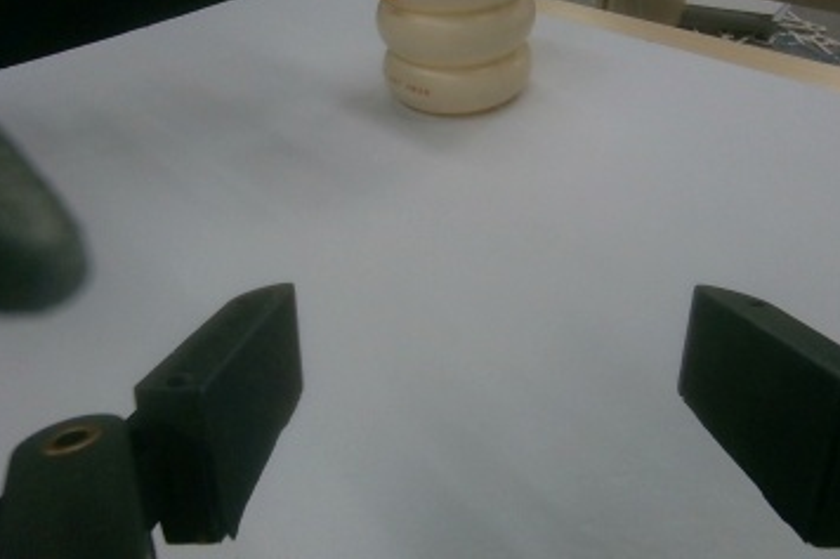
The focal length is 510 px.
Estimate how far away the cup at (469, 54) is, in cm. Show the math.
Actual span ≈ 9.5 cm
Endpoints: (385, 54), (529, 54)
Span in pixels = 529 - 385 = 144 px
Distance from the camera = focal length * actual span / span in pixels = 510 * 9.5 / 144 = 33.6 cm
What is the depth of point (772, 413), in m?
0.08
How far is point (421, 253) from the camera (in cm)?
25.4
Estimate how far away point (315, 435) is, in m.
0.19
